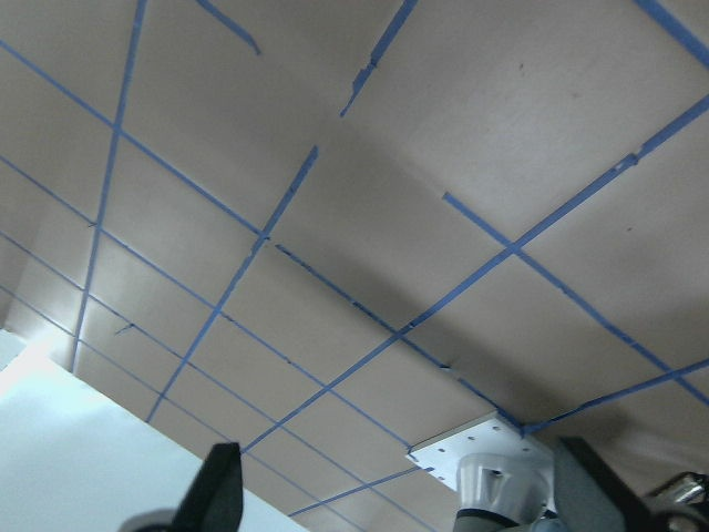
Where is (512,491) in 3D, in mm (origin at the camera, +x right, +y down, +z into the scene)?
(237, 344, 784)

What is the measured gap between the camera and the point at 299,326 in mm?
827

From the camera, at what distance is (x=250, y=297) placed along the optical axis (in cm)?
82.6

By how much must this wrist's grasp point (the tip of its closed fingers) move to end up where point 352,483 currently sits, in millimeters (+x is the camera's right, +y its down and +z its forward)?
(-21, 427, 987)

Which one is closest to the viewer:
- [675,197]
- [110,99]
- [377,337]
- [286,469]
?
[675,197]

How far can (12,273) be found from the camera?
110.9cm

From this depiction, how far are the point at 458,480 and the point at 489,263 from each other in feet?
1.454

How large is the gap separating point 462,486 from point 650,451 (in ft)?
0.936

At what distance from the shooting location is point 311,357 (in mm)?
874

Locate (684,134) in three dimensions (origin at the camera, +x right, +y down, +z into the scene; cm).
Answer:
(27.4, -11.0, 43.0)

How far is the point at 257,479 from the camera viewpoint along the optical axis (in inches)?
53.38

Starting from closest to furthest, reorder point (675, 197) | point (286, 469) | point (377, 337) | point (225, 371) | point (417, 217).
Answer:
point (675, 197)
point (417, 217)
point (377, 337)
point (225, 371)
point (286, 469)

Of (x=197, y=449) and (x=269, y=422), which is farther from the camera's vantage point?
(x=197, y=449)

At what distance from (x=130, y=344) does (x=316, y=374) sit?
1.548ft

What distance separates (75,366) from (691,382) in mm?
1340

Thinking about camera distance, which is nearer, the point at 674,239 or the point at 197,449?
the point at 674,239

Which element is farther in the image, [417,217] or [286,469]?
[286,469]

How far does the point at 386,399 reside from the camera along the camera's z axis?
87.1 cm

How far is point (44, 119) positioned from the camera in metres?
0.732

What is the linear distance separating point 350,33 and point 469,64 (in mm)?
115

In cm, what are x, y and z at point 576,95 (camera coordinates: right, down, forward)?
(18.9, -14.6, 44.3)

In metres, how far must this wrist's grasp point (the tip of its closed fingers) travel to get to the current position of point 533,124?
0.395

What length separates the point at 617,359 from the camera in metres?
0.618

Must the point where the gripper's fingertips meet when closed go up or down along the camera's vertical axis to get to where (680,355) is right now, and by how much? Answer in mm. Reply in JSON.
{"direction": "down", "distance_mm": 43}

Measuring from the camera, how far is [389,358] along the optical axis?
791mm

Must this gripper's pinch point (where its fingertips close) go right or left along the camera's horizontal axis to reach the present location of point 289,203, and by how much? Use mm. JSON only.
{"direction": "left", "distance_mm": 97}

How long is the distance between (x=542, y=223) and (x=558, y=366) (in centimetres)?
22.5
